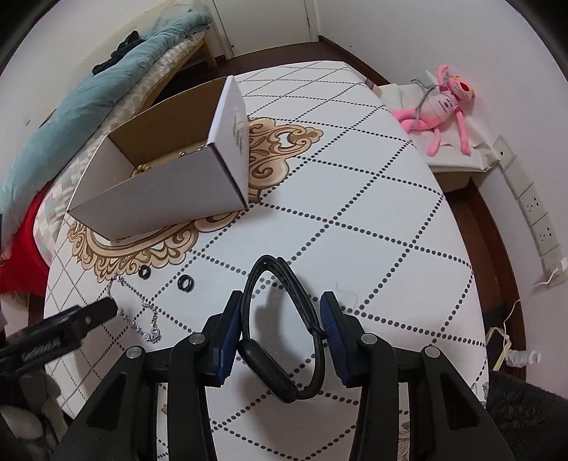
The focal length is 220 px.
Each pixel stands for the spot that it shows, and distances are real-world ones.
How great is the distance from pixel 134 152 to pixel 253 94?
18.3cm

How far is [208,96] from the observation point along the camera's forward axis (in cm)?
17.9

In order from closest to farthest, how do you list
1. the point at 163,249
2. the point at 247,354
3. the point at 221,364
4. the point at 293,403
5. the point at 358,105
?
the point at 221,364 → the point at 247,354 → the point at 293,403 → the point at 163,249 → the point at 358,105

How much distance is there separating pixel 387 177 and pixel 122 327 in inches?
10.73

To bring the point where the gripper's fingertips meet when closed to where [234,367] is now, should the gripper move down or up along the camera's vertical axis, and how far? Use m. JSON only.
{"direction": "down", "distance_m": 0.048}

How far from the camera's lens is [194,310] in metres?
0.15

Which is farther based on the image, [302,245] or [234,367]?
[302,245]

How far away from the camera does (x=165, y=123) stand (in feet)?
0.64

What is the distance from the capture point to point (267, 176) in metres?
0.19

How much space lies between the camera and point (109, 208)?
14.4 cm

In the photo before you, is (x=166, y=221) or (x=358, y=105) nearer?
(x=166, y=221)

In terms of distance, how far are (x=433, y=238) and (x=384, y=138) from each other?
11.2 cm

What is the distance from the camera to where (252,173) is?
19.1cm

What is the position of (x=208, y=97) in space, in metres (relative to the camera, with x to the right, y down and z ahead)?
(-0.076, -0.146, 0.180)

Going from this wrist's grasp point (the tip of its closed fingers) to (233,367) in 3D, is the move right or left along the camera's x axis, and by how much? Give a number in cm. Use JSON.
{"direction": "left", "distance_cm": 3.4}

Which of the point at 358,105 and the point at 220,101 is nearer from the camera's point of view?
the point at 220,101

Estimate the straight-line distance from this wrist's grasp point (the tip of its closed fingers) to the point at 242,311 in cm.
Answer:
4.2

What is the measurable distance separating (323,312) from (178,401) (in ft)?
0.26

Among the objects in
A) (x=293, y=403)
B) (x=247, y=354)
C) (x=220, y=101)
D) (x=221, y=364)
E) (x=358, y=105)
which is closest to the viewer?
(x=221, y=364)

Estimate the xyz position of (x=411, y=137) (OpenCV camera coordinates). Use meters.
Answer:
(0.364, -0.293, 0.490)

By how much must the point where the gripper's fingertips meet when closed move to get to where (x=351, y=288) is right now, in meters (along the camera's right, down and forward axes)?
(0.043, -0.006, 0.006)

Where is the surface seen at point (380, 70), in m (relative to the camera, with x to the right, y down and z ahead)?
(0.538, -0.943, 0.847)

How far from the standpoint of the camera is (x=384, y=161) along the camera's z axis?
173 mm

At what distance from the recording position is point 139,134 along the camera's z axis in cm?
19.8

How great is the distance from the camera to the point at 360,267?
0.459 ft

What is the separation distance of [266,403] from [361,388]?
0.06 m

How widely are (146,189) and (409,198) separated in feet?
0.67
